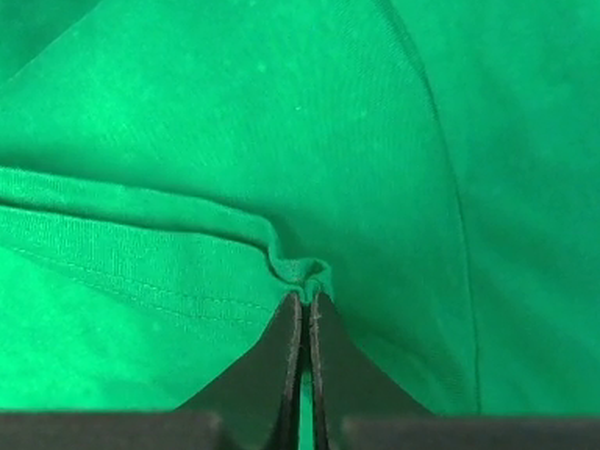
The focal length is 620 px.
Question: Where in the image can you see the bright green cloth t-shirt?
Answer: (563, 160)

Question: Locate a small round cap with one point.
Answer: Not in frame

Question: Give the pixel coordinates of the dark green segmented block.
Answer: No dark green segmented block in view

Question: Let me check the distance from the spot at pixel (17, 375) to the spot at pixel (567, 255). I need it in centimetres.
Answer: 20.6

